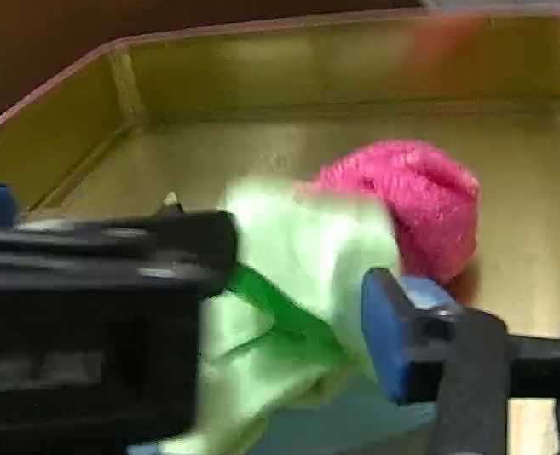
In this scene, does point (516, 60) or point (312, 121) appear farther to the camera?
point (312, 121)

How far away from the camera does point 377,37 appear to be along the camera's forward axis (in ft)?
1.170

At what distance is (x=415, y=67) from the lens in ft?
1.188

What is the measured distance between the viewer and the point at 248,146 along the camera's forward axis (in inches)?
15.40

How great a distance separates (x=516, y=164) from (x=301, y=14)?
20.3cm

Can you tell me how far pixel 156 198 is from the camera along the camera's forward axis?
14.23 inches

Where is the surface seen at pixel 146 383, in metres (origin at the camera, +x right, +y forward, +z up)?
(-0.017, 0.079, -0.020)

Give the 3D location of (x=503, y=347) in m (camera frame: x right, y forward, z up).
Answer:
(0.033, 0.089, -0.018)

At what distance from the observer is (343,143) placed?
0.374 metres

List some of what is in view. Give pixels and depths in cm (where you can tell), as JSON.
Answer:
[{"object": "rolled pink cloth", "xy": [412, 204], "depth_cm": 23.6}, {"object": "light green cloth", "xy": [292, 293]}]

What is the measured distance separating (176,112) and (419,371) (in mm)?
363

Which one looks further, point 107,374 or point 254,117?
point 254,117

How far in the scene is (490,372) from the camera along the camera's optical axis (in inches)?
3.19

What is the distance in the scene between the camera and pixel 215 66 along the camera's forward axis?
400mm

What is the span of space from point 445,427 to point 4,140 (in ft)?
1.028

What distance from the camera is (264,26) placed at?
1.231 ft

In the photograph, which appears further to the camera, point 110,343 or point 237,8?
point 237,8

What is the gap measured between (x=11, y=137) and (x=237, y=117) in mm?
152
